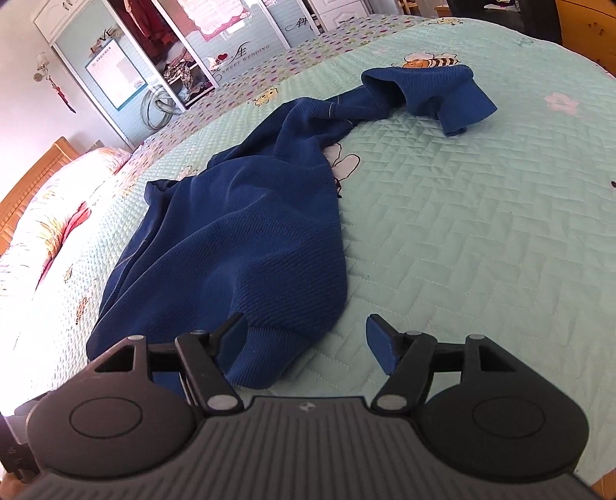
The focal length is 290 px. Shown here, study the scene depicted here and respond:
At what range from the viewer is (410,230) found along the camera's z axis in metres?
0.205

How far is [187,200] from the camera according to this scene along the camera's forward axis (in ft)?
1.309

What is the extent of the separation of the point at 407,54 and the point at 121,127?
263.1 centimetres

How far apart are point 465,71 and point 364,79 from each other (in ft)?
0.412

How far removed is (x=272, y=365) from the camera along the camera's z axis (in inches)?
6.40

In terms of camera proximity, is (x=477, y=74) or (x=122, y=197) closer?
(x=477, y=74)

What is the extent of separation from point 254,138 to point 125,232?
384 millimetres

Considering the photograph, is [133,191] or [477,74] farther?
[133,191]

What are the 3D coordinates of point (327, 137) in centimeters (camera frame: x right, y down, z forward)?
(2.1, -13.9, 33.4)

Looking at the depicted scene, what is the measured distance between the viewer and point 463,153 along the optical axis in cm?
22.7

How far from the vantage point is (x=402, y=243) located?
20.2 centimetres

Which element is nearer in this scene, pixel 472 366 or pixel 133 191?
pixel 472 366

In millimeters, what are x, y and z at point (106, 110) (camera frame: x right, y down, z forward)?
(-1869, -1281, 1901)

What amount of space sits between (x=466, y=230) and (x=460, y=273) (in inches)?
1.41

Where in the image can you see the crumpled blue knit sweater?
(239, 239)

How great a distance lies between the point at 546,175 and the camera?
168 millimetres

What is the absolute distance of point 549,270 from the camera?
5.20 inches

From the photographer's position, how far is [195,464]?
0.039 metres
